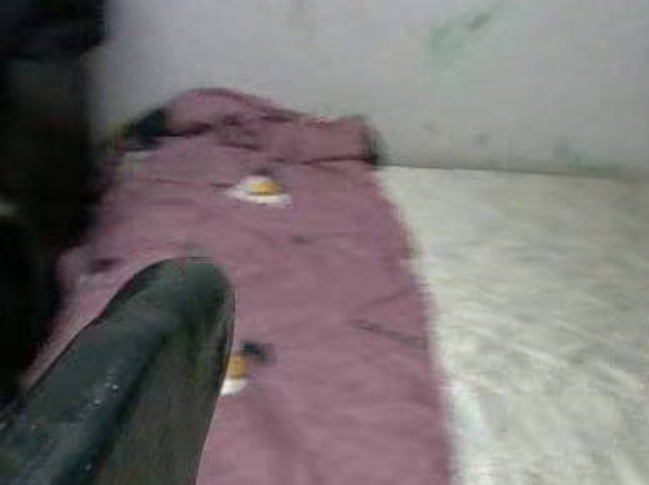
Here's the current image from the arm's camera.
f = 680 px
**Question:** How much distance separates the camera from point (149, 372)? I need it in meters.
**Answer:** 0.072m

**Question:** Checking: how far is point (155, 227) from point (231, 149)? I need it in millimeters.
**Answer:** 307mm

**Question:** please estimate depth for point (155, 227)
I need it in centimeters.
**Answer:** 99.5cm

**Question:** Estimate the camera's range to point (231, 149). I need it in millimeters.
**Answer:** 1255mm

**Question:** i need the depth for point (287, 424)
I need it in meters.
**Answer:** 0.645m

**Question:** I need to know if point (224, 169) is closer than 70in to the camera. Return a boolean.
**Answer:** True

